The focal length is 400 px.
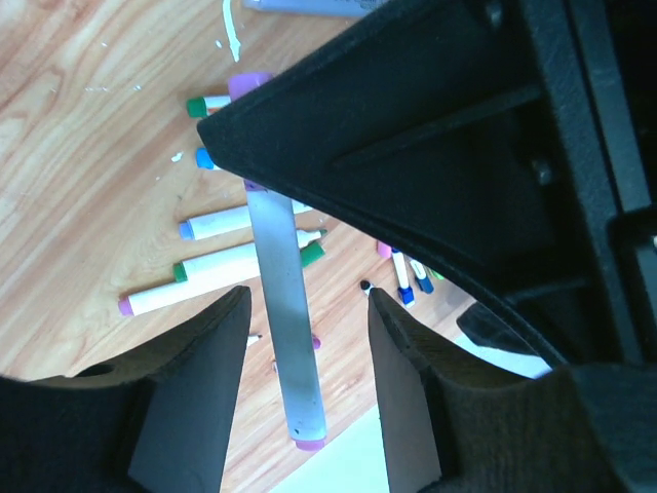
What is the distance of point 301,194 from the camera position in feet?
0.329

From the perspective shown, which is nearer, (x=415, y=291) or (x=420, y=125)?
(x=420, y=125)

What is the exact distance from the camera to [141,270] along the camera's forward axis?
0.248 m

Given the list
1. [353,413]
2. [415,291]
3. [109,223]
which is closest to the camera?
[109,223]

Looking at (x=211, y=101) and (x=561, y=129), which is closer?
(x=561, y=129)

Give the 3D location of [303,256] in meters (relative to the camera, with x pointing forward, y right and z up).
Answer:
(0.307, -0.017, -0.009)

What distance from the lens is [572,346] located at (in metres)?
0.084

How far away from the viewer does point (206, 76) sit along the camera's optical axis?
19.1cm

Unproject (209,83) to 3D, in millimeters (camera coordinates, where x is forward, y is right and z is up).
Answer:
(194, -56, 78)

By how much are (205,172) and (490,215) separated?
178 mm

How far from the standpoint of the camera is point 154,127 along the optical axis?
0.195 metres

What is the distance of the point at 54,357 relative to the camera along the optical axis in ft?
0.855

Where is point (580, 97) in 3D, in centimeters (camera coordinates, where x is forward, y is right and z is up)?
(6.3, 4.1, 2.3)

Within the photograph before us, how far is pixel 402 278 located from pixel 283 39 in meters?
0.268

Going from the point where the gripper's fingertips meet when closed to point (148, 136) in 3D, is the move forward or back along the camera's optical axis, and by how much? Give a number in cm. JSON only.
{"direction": "forward", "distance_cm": 4.7}

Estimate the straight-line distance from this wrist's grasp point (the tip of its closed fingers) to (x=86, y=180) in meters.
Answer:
0.131

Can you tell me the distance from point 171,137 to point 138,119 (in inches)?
0.71

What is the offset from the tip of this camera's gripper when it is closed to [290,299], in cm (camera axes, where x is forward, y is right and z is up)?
(-3.0, -0.4, 0.3)

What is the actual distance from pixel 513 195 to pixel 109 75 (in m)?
0.172

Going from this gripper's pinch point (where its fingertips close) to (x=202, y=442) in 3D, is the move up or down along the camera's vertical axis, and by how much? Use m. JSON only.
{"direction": "down", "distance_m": 0.027}

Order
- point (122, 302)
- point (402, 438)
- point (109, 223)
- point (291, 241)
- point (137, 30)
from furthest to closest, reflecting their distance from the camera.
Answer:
point (122, 302)
point (109, 223)
point (137, 30)
point (291, 241)
point (402, 438)

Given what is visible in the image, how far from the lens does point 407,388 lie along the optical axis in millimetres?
82

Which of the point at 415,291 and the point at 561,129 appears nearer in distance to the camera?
the point at 561,129

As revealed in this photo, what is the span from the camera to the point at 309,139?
9.3 cm

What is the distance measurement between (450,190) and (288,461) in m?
0.682

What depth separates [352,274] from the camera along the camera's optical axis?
370mm
